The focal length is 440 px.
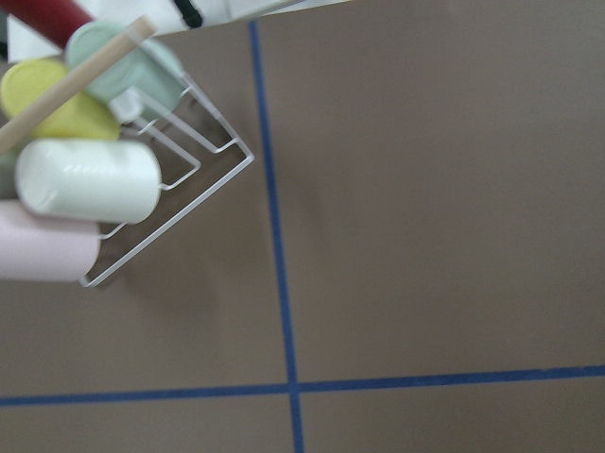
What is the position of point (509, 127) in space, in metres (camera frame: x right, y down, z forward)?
(0.201, -0.099, 0.428)

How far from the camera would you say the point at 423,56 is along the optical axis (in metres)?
0.447

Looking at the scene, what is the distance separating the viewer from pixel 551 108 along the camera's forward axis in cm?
42.5

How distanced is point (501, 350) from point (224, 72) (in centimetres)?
39.6

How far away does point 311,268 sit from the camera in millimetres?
440

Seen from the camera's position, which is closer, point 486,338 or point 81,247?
point 81,247

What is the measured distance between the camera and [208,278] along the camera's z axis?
0.453 metres

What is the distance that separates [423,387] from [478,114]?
0.270 meters

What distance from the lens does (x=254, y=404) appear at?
0.433 meters

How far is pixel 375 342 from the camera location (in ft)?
1.390

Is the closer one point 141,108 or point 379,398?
point 141,108

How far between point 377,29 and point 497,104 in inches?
5.68

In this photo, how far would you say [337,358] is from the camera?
42.7cm

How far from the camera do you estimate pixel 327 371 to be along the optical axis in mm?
427

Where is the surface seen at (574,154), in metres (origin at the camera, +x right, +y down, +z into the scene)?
(0.258, -0.071, 0.418)

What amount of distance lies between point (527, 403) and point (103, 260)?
0.442m

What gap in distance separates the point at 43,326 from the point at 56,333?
0.059ft

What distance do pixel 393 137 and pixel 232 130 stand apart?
0.552 feet

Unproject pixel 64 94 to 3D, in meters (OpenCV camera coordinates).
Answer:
(-0.155, -0.087, 0.285)

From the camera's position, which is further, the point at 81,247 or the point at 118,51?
the point at 81,247

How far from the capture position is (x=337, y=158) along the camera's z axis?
448 mm

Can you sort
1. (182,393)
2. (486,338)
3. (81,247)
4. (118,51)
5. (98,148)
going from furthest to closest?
(182,393), (486,338), (81,247), (98,148), (118,51)

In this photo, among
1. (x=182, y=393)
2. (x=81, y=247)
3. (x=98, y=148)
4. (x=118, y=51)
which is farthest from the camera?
(x=182, y=393)
